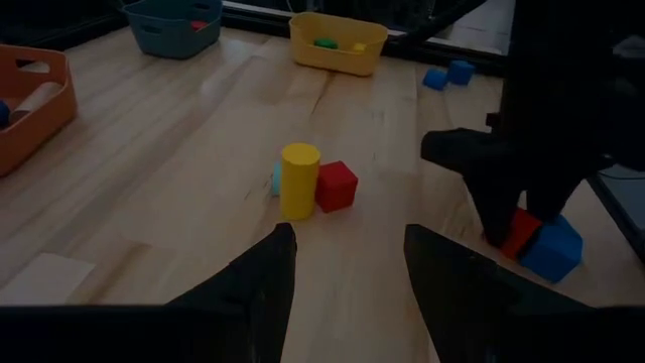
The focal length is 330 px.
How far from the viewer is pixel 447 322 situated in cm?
7.9

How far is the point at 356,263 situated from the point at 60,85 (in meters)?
0.35

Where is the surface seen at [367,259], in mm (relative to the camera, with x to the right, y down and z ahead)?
(33, 58, 253)

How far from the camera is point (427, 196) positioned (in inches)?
12.51

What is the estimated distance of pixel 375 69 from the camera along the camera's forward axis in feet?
1.82

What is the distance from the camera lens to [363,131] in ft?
1.30

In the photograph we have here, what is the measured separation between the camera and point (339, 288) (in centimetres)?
23.1

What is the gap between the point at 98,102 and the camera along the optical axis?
0.38 meters

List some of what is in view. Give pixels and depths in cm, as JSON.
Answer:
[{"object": "yellow bin", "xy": [338, 40], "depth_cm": 56.8}, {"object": "small red cube", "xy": [336, 186], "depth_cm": 26.9}, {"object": "yellow cylinder", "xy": [298, 180], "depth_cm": 24.7}]

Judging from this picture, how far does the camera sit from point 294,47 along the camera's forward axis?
1.681 feet

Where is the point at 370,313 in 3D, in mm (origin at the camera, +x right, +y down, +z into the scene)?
(31, 86, 219)

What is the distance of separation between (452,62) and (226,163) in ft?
1.38

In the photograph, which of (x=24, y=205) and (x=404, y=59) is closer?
(x=24, y=205)

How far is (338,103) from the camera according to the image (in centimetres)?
44.3

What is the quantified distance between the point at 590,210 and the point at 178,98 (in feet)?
1.57

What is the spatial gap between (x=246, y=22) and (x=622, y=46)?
59.0cm

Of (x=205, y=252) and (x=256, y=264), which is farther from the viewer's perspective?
(x=205, y=252)

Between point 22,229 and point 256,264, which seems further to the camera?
point 22,229
